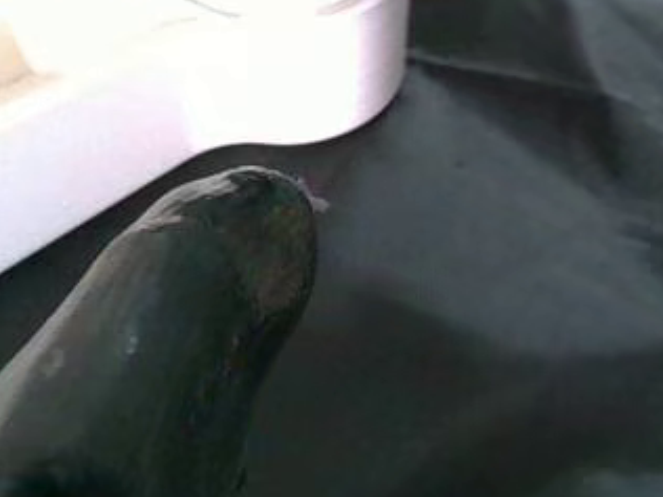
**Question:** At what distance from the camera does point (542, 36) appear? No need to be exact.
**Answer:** 21 centimeters.

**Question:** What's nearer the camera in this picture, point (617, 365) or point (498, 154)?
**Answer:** Point (617, 365).

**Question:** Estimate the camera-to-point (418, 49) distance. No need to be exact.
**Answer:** 21 centimeters.

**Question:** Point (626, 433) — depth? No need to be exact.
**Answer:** 15 centimeters.

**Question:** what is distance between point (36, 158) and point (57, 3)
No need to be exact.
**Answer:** 4 centimeters.

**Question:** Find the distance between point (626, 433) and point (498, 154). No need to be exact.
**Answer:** 7 centimeters.

